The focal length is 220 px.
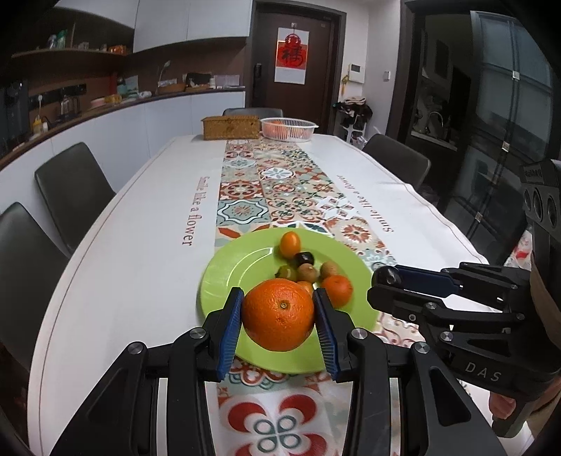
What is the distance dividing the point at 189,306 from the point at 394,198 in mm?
551

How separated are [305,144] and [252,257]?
2.359ft

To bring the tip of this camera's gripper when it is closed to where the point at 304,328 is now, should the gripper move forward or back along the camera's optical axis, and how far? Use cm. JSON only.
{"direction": "back", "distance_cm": 3.3}

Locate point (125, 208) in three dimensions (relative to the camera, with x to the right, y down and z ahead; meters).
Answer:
(-0.350, -0.069, 0.403)

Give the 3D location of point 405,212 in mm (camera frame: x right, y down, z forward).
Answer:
(316, -64, 467)

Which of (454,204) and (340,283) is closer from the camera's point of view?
(340,283)

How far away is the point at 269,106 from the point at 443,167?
2157mm

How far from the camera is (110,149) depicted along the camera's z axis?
37.03 inches

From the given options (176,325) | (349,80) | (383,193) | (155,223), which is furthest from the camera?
(349,80)

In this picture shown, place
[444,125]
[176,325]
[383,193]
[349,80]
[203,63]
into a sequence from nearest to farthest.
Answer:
1. [176,325]
2. [383,193]
3. [203,63]
4. [349,80]
5. [444,125]

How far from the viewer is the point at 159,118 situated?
4.747ft

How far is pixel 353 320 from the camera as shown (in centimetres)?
22.5

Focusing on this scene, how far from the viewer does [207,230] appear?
14.10 inches

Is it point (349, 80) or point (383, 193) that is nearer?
point (383, 193)

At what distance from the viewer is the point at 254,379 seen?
17.9cm

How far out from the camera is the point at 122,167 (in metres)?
1.11

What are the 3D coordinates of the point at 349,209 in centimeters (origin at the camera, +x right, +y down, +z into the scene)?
(15.6, -6.3, 44.9)

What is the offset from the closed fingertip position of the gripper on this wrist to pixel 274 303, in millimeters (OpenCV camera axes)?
(-1, -5, -36)

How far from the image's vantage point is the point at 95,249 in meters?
0.29

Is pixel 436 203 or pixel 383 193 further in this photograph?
pixel 436 203

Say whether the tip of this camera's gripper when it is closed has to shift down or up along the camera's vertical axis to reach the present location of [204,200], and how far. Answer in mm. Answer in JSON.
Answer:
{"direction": "up", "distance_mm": 117}

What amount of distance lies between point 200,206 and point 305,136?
0.70 metres

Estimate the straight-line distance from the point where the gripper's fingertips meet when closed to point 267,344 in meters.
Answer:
0.04

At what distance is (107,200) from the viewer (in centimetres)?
78.4

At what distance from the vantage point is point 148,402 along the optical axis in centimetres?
4.8

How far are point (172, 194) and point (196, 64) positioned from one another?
1.86 meters

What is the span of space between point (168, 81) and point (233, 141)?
4.784 ft
